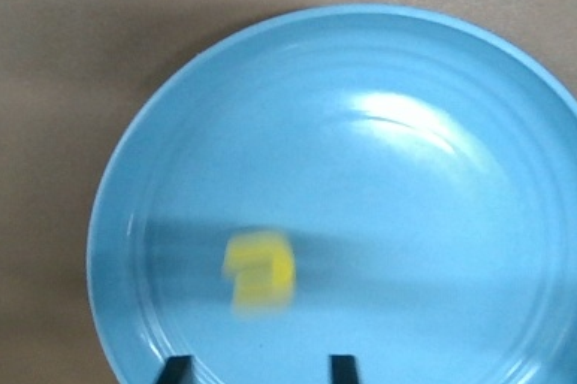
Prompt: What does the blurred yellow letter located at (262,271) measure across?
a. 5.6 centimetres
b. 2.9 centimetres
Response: b

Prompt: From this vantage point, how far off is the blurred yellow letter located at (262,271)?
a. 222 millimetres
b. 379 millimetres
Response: a

